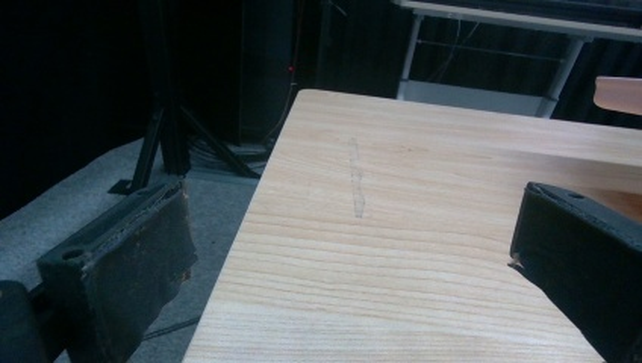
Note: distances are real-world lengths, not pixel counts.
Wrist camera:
distance the point at x=376, y=59 to the point at x=233, y=171:
0.73 meters
camera depth of the point at x=382, y=41:
1.32 meters
depth of the point at x=376, y=23:
1.29 meters
point-to-point distance the point at x=238, y=135–the point at x=548, y=52:
1.30 meters
depth at the point at x=233, y=171:
1.22 meters
